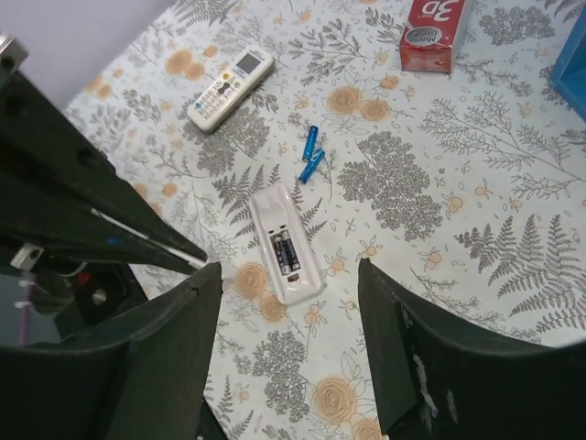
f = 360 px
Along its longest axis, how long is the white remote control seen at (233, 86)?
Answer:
13.0 cm
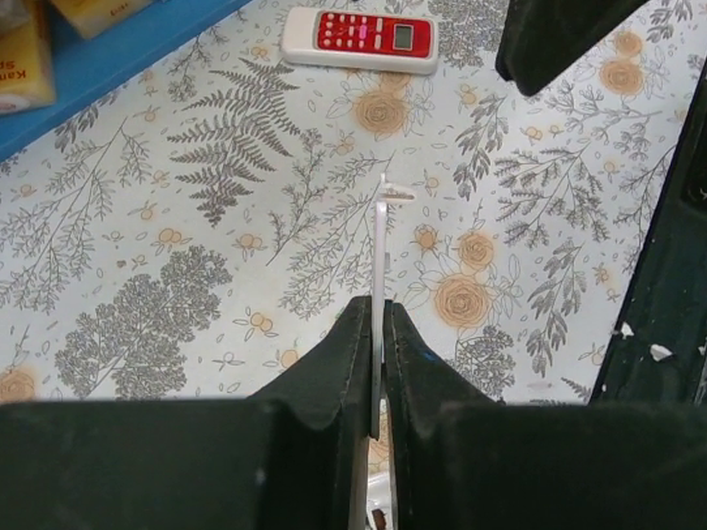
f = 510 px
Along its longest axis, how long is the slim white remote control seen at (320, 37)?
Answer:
13.1 cm
